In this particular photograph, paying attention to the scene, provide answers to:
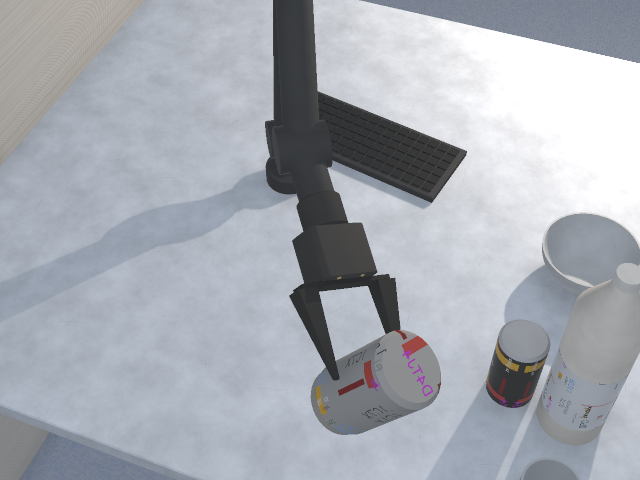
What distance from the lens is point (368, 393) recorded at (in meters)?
0.953

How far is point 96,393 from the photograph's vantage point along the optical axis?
4.031ft

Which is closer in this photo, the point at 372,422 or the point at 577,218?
the point at 372,422

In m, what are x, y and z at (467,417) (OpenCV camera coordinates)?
(0.199, 0.239, 1.205)

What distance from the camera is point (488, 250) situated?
54.88 inches

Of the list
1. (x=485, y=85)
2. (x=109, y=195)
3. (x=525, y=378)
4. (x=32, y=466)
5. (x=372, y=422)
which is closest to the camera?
(x=372, y=422)

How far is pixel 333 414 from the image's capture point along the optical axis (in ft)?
3.319

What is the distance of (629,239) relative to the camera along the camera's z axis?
134.0 centimetres

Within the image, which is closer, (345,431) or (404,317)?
(345,431)

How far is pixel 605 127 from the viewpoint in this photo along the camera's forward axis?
157.6 centimetres

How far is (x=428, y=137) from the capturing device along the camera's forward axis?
1539 mm

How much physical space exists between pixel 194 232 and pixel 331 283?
44.9 cm

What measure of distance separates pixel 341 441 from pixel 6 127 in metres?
0.784

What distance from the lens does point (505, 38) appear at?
5.707 ft

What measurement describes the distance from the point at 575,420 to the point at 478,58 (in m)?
0.808

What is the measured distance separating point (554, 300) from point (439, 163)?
31.0cm

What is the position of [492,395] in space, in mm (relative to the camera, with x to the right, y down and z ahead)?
(234, 211, 1213)
